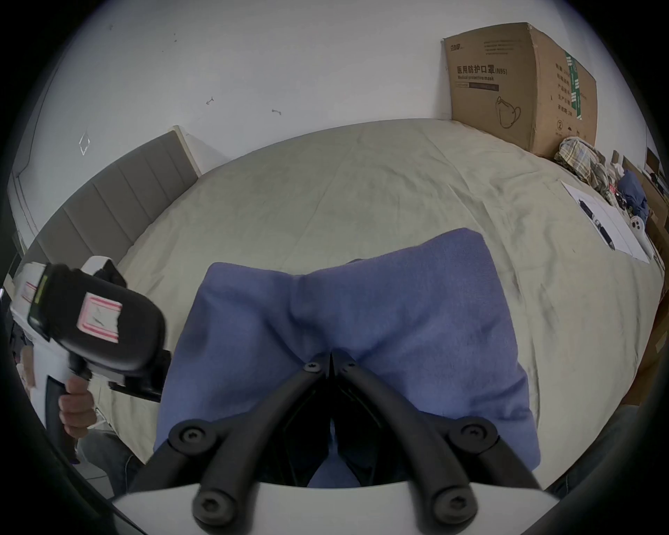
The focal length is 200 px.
Question: In three-dimensional space, how far apart are the spot at pixel (448, 285) and the spot at pixel (501, 229), in cm? Round it.
Answer: 13cm

Question: What's the depth of the spot at pixel (415, 141) in this frame, in cm? Round it.
Answer: 43cm

Question: The spot at pixel (414, 237) — depth, in cm? Round it.
Answer: 19cm

